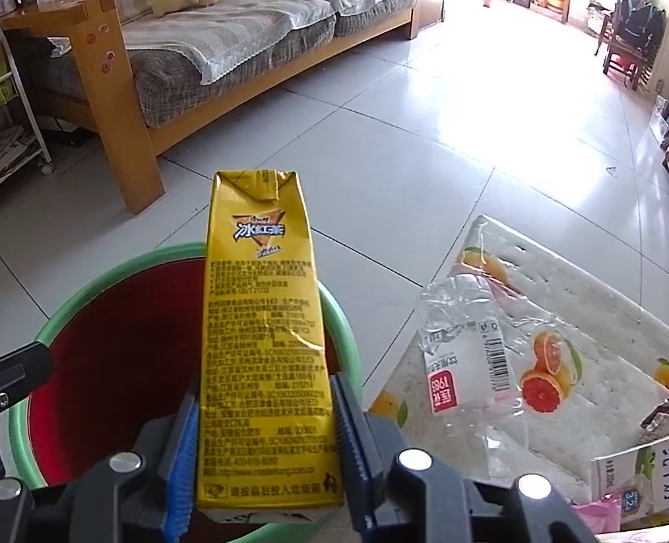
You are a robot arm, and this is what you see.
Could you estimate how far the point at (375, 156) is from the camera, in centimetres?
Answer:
Depth: 122.1 centimetres.
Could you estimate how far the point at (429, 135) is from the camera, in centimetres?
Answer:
Depth: 133.9 centimetres.
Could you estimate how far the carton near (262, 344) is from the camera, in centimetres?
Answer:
Depth: 11.1 centimetres.
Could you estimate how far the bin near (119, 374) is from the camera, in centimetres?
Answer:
Depth: 33.3 centimetres.
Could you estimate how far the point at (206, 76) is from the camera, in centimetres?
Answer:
Depth: 90.2 centimetres.
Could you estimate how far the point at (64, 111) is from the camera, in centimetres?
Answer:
Depth: 104.7 centimetres.
